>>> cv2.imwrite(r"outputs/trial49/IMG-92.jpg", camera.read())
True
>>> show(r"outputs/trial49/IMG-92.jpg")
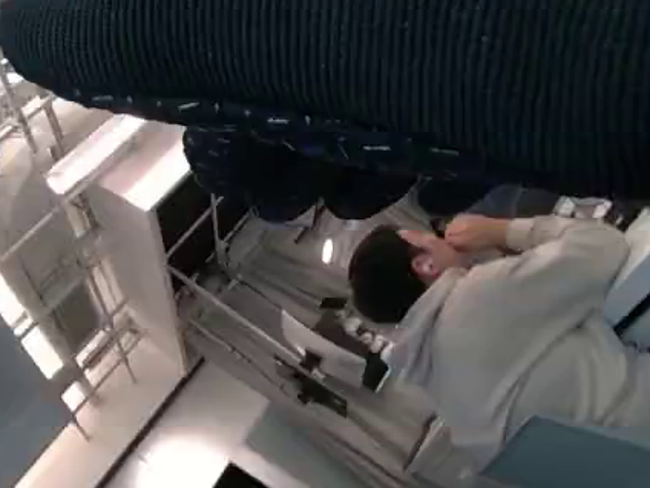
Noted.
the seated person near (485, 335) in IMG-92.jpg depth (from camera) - 106.7 centimetres
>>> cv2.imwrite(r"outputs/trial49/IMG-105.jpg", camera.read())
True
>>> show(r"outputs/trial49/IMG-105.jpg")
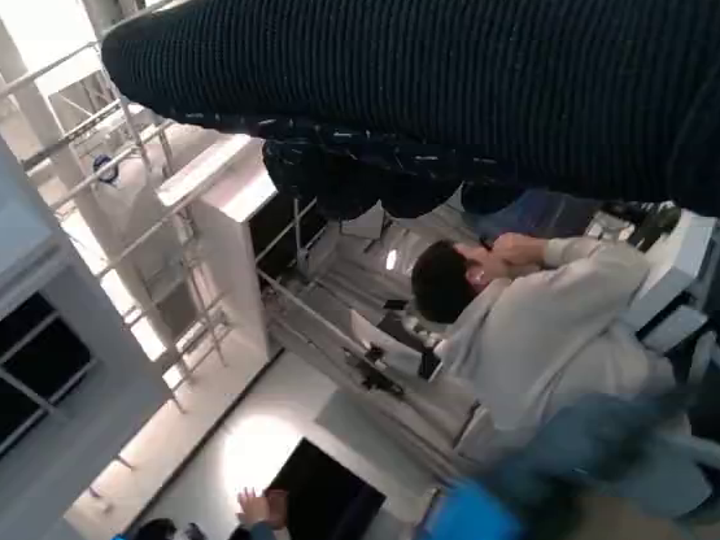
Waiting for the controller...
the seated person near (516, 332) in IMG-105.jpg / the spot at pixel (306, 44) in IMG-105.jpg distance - 107.6 centimetres
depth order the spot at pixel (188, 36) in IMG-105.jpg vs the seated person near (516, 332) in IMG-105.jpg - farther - The seated person near (516, 332) in IMG-105.jpg
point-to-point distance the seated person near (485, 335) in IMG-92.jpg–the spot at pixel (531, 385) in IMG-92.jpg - 11.0 centimetres
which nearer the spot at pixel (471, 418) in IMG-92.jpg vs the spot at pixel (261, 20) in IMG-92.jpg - The spot at pixel (261, 20) in IMG-92.jpg
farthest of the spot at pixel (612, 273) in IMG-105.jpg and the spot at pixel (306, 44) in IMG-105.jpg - The spot at pixel (612, 273) in IMG-105.jpg
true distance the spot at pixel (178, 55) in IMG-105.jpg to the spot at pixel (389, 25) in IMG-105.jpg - 3.7 centimetres
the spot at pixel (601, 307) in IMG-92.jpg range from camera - 111.0 centimetres
